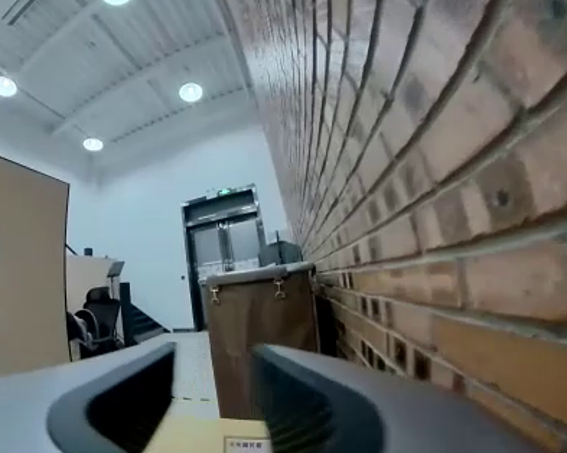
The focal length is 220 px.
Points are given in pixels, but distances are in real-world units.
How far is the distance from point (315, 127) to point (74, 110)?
20.814 ft

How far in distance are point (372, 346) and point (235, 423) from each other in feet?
1.085

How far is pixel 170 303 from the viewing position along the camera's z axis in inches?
169.70

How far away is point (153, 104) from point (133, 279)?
4.636 meters

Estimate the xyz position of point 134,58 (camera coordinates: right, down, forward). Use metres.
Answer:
(-2.795, -3.657, 3.196)

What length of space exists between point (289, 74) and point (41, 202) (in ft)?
4.690

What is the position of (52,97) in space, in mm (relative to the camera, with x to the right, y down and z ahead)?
(-4921, -3190, 2720)

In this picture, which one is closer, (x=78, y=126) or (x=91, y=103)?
(x=91, y=103)

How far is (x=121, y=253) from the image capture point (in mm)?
4494

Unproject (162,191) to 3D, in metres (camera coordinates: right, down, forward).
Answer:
(-2.978, -0.940, 4.828)

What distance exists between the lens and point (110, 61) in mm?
2935

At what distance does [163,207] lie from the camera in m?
4.751

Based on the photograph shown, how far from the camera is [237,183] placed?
485.2cm

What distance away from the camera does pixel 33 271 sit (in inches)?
24.81

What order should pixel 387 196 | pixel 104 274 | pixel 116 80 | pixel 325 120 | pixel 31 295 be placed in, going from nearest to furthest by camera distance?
pixel 387 196
pixel 325 120
pixel 31 295
pixel 104 274
pixel 116 80

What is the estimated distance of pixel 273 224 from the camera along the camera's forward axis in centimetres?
465.3

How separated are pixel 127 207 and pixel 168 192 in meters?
1.287

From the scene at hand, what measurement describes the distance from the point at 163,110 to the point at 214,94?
4.741 ft

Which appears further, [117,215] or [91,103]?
[117,215]

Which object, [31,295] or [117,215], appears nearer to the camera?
[31,295]

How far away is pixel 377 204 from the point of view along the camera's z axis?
365mm

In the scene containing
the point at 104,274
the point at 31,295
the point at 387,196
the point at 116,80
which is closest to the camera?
the point at 387,196

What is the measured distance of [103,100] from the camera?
342.2 cm
